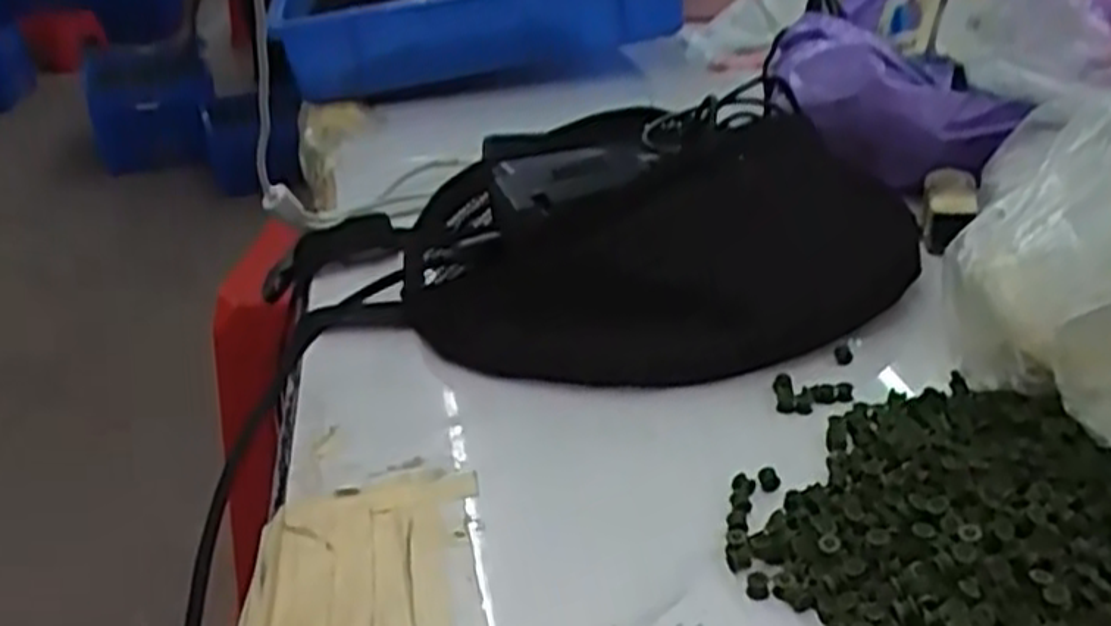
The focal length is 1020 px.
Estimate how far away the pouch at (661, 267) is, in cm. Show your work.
Endpoints: (455, 362), (893, 192)
Physical size ≈ 22.3 cm
Size in the image = √((893 − 455)² + (362 − 192)²) = 470 px
Distance = focal length × physical size ÷ size in the image = 1020 × 22.3 ÷ 470 = 48.4 cm
